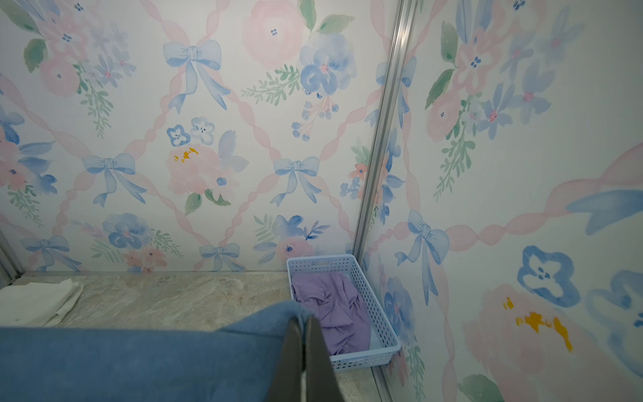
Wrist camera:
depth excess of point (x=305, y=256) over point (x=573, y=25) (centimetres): 63
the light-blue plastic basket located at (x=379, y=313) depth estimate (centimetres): 65
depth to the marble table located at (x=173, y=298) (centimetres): 73
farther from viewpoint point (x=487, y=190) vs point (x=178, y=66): point (x=178, y=66)
